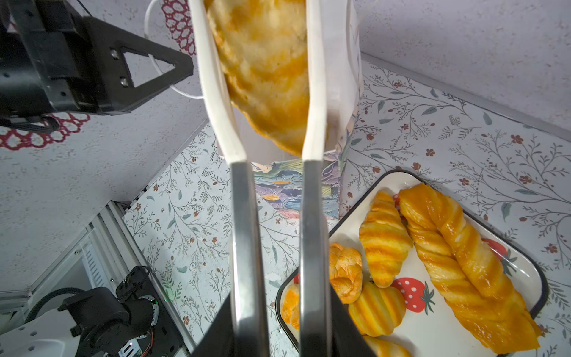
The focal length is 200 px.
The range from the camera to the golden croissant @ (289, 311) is three hundred twenty-four millimetres.
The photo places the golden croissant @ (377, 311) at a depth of two hundred ninety-five millimetres.
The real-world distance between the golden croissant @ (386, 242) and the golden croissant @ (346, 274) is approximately eighty-one millimetres.
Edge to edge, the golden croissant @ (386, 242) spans seventy-two millimetres.
